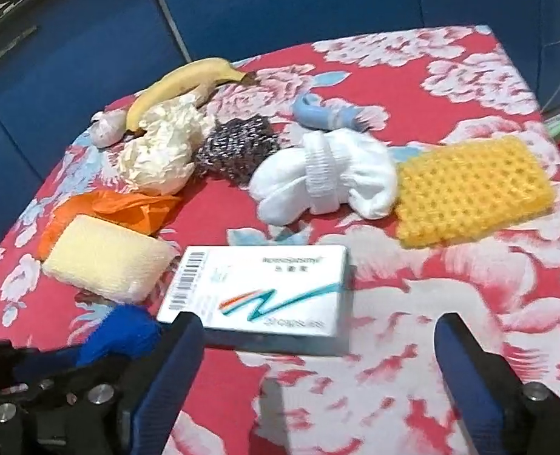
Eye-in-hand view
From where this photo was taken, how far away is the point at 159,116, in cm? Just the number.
31.6

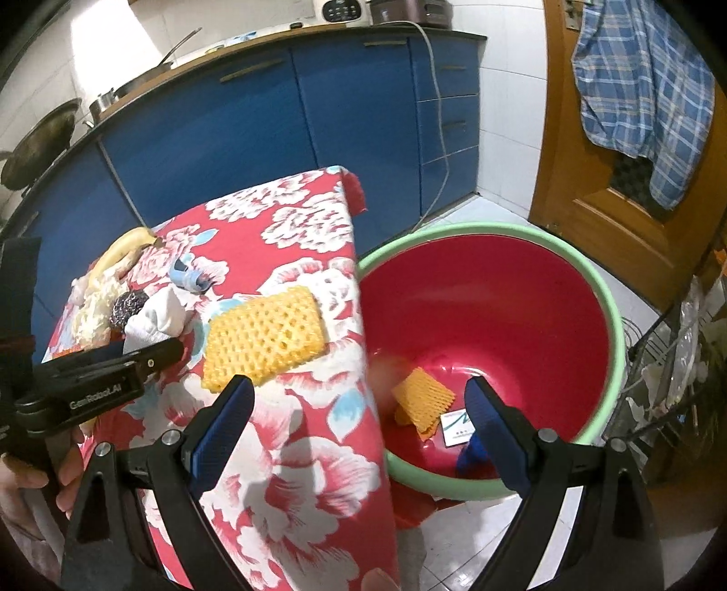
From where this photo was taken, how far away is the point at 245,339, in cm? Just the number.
16.8

